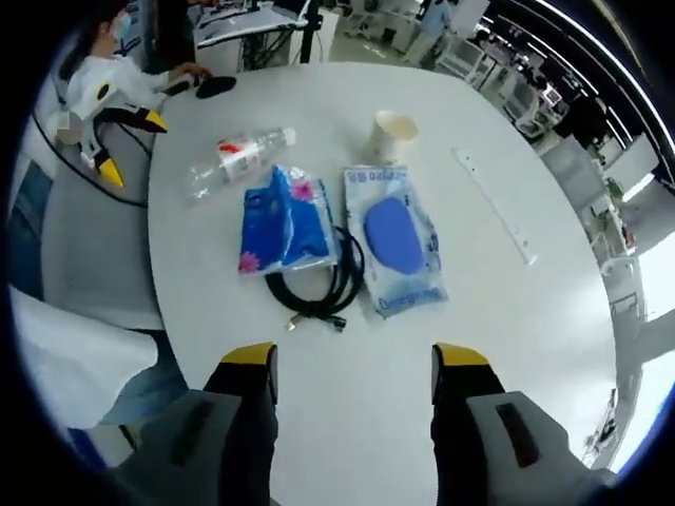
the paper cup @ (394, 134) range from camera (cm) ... 28
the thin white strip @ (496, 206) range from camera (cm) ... 39
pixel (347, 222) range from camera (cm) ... 27
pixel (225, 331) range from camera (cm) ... 20
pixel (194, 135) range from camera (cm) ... 30
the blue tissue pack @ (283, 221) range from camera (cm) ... 23
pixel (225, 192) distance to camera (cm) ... 27
